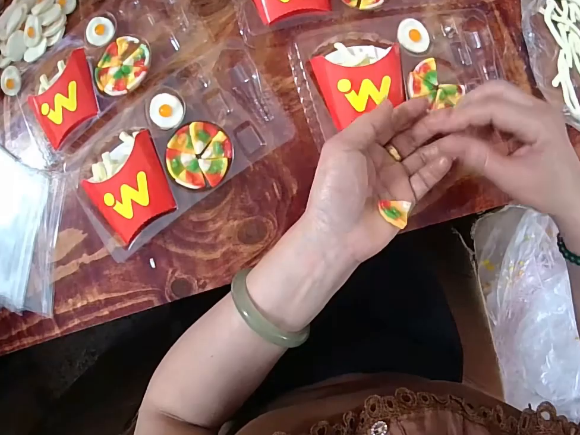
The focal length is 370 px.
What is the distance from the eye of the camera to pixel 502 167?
0.703 feet

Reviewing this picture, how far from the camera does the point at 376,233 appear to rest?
0.248 meters

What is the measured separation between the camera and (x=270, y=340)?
0.258 metres

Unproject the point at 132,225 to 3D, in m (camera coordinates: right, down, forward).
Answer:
(-0.139, 0.003, 0.298)

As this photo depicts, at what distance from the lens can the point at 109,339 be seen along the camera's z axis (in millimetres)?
1008

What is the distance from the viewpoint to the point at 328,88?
0.297 m

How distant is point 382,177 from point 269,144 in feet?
0.345

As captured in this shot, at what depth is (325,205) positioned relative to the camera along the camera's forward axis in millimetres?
239

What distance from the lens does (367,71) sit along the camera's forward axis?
0.286 m

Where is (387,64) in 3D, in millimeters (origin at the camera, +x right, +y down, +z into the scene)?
(77, -134, 286)

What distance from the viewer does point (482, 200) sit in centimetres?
32.8

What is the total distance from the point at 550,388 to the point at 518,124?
0.562 meters

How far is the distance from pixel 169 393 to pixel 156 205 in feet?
0.498

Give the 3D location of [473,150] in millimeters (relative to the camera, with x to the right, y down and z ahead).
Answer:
(120, -48, 218)

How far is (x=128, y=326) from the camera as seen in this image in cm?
99.6
